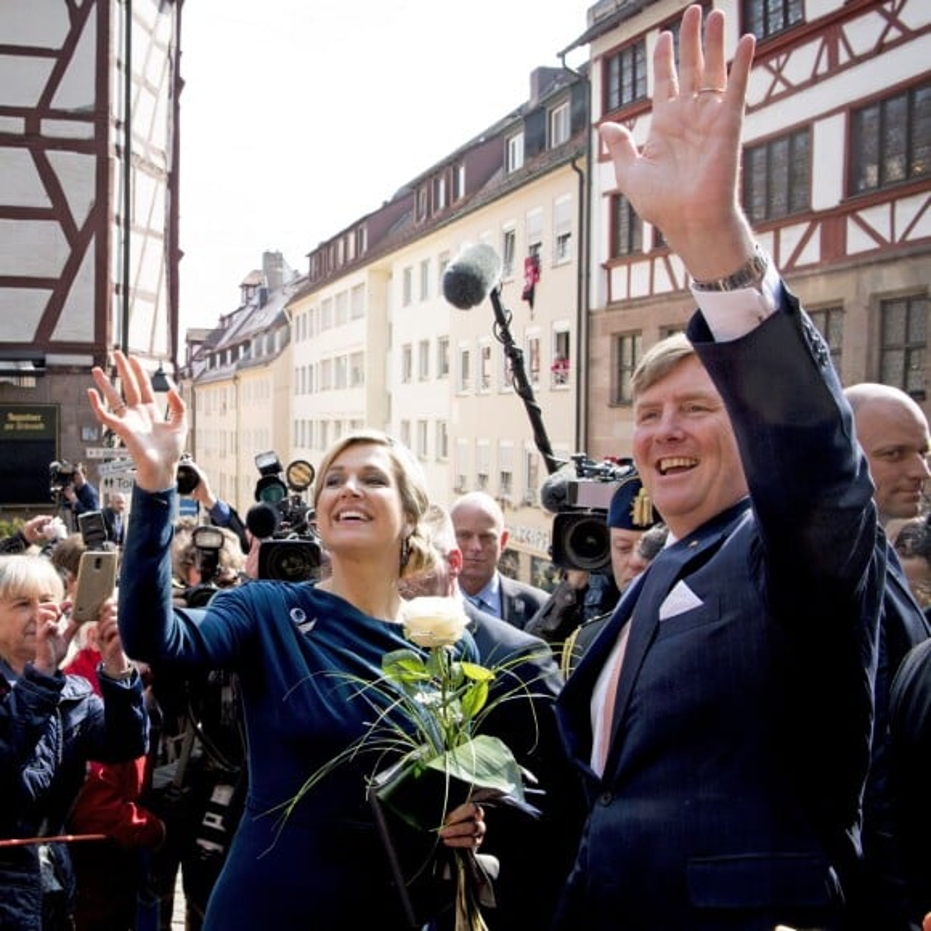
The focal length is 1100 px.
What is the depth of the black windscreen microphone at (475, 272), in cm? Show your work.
Edge pixels: (470, 243), (470, 309)
Physical span across the view: about 28.9 cm
Apparent span = 309 - 243 = 66 px
Distance from the camera = focal length * physical span / apparent span = 1100 * 28.9 / 66 = 481.7 cm
